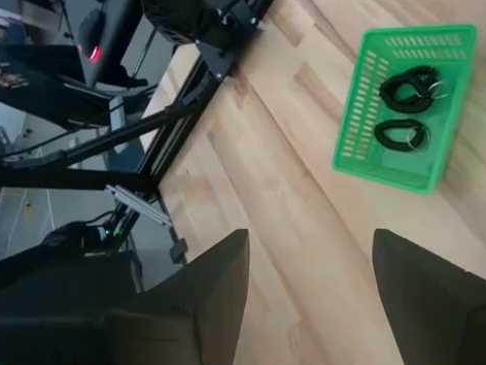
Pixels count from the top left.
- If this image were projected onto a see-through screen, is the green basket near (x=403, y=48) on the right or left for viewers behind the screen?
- Left.
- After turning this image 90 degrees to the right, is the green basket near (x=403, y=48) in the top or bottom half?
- Bottom.
